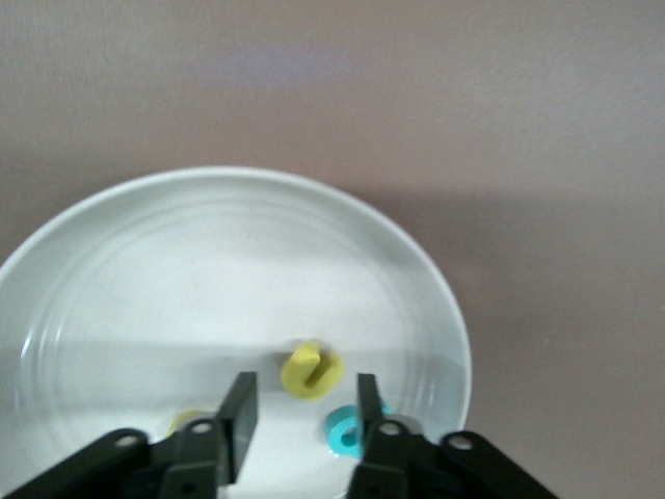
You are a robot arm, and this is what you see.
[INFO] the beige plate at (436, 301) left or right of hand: Right.
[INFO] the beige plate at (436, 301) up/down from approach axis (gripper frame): 4 centimeters up.
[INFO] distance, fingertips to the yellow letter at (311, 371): 2 centimeters.
